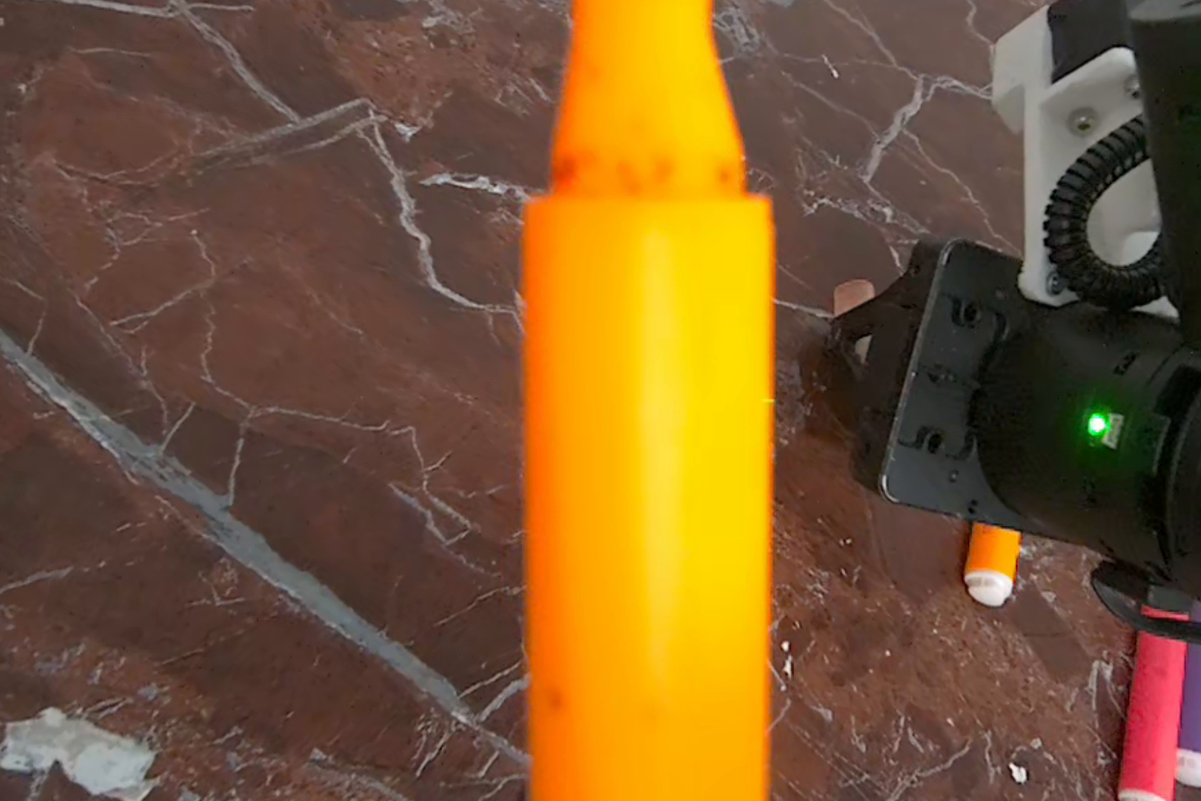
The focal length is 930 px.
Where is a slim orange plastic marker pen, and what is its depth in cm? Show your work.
Location: (643, 250)
Opposite edges: (526, 417), (772, 417)
Apparent size = 772 - 526 = 246 px
Actual size ≈ 1.4 cm
Distance = focal length * actual size / apparent size = 930 * 1.4 / 246 = 5.3 cm
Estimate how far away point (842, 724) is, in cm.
28.2
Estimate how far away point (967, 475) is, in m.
0.242
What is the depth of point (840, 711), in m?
0.283
